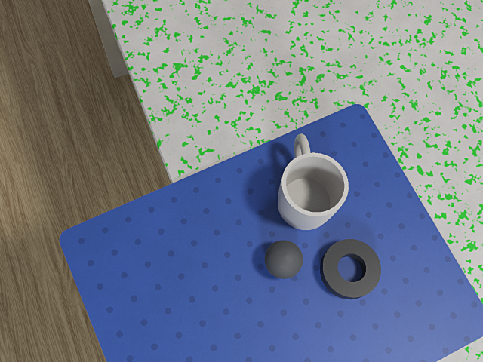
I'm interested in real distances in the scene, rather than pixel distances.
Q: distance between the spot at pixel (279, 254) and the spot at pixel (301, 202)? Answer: 8 cm
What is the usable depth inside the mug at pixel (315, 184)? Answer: 7 cm
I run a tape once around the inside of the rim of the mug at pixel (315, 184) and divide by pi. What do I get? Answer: 6 cm
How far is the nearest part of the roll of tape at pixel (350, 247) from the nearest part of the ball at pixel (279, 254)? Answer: 2 cm
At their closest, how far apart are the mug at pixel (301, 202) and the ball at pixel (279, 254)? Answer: 2 cm
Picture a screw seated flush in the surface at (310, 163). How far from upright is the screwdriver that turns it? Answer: 89 degrees
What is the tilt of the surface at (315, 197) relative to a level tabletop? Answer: 0 degrees
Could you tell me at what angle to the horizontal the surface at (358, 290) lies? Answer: 0 degrees
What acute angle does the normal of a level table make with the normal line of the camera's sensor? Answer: 19 degrees
